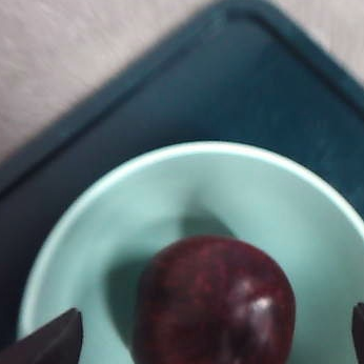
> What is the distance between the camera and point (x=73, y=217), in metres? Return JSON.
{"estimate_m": 0.159}
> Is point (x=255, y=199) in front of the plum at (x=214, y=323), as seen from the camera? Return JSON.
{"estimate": false}
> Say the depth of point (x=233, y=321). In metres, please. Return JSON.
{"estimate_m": 0.147}
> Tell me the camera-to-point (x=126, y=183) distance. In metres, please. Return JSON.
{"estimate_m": 0.173}
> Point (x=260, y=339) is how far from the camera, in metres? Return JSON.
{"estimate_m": 0.148}
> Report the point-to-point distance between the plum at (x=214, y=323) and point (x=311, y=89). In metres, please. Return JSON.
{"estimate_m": 0.149}
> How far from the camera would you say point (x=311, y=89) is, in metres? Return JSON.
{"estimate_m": 0.248}
